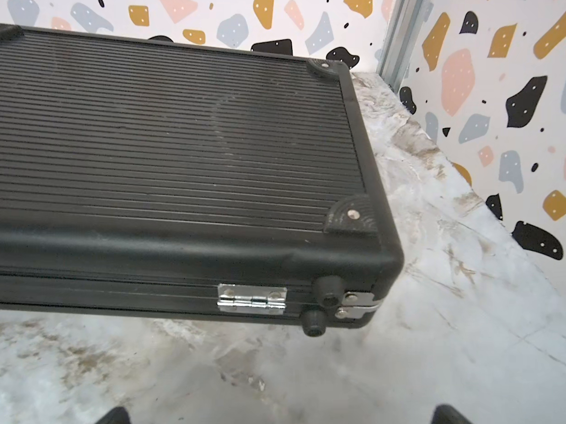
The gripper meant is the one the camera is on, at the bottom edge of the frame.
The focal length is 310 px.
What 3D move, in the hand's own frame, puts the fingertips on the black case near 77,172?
Left 10.0 cm, up 5.2 cm and forward 8.5 cm.
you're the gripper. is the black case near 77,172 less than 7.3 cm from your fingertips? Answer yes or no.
No.
